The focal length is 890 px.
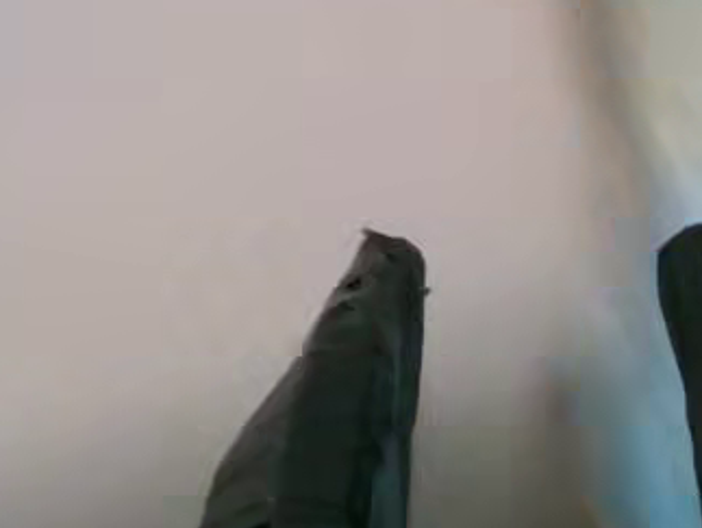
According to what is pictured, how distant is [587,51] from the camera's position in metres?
0.218

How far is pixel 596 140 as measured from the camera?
0.209 m

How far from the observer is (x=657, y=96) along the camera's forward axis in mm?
210

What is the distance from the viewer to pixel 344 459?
0.071 meters

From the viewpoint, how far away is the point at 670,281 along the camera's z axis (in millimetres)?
98

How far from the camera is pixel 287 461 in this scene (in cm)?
7.2

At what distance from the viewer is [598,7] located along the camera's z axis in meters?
0.221

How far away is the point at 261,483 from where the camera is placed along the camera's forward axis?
0.235ft

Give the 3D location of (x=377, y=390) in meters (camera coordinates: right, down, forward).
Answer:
(0.002, 0.011, 0.078)

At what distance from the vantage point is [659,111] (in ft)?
0.684
